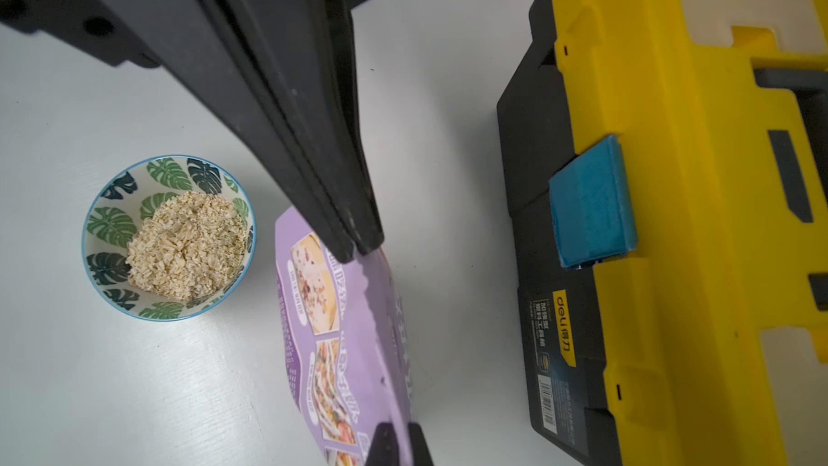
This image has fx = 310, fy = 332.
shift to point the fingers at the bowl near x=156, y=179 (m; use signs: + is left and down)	[+0.20, -0.03]
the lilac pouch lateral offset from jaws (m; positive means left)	+0.03
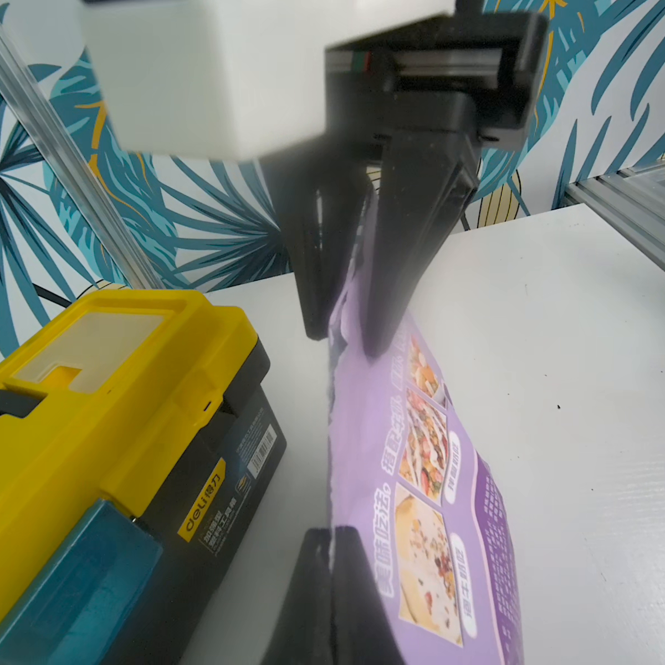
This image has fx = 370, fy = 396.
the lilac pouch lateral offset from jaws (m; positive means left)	-0.03
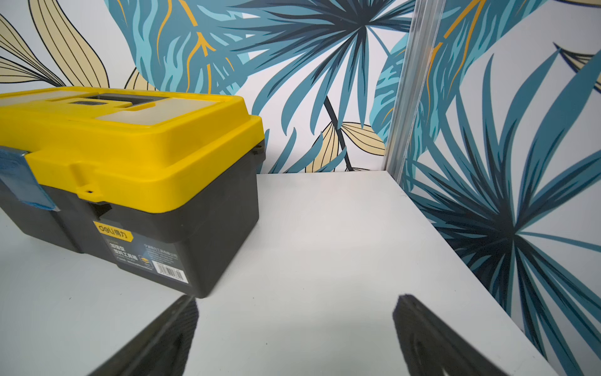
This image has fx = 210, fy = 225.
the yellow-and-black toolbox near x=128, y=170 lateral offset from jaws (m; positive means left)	+0.12
